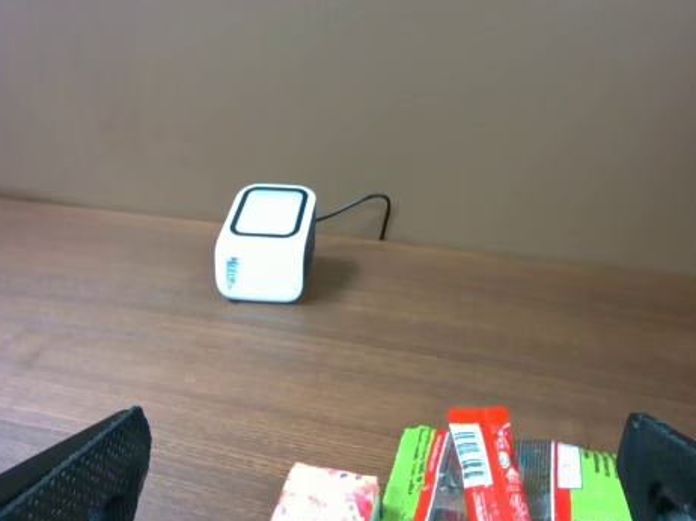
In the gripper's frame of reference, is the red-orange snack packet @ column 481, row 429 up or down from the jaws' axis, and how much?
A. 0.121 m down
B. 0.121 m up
A
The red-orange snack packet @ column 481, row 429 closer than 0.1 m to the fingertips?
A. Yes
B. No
B
